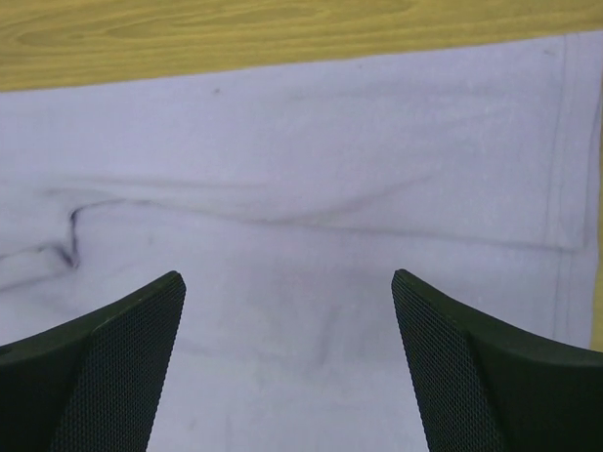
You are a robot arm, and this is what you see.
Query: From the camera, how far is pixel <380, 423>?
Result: 10.7 inches
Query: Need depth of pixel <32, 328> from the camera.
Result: 14.5 inches
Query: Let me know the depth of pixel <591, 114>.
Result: 9.3 inches
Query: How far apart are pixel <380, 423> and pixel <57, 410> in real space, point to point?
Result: 9.8 inches
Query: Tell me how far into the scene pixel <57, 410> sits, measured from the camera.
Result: 2.9 inches
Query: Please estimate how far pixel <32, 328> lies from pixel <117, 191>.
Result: 6.5 inches
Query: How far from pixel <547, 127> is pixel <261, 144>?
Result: 7.7 inches
